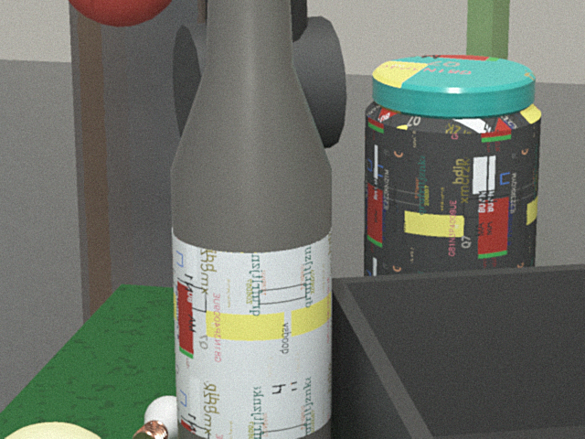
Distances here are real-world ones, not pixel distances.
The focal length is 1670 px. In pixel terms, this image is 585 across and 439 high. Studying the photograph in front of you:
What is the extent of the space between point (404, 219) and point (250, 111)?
0.660 feet

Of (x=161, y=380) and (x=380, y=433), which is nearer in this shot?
(x=380, y=433)

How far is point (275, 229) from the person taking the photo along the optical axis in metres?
0.599

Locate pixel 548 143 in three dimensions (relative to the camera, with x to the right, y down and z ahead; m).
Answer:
(0.686, -0.204, 4.470)

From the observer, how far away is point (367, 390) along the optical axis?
0.615 meters

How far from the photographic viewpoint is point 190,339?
2.037ft

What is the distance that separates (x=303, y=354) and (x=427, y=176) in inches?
6.87

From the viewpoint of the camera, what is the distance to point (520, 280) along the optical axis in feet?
2.298

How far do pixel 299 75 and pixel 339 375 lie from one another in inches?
4.83

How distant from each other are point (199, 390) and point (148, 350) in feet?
0.651

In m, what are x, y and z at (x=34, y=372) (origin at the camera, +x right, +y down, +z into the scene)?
(-0.459, 0.272, 2.969)

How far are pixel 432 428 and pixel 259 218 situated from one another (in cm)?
16.5

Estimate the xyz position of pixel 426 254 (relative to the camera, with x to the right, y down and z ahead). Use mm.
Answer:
(62, 16, 779)

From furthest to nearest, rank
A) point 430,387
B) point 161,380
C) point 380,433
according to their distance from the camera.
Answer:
point 161,380 → point 430,387 → point 380,433

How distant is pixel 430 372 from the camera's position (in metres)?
0.706

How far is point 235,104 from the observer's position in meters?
0.595

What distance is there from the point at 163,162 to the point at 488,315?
1782 mm

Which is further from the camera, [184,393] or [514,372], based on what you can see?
[514,372]

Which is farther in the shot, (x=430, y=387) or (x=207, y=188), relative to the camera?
(x=430, y=387)

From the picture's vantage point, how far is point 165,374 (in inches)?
31.10

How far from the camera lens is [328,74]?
0.684 m

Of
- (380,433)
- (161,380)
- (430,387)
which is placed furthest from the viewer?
(161,380)

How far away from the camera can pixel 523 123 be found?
77.2 centimetres
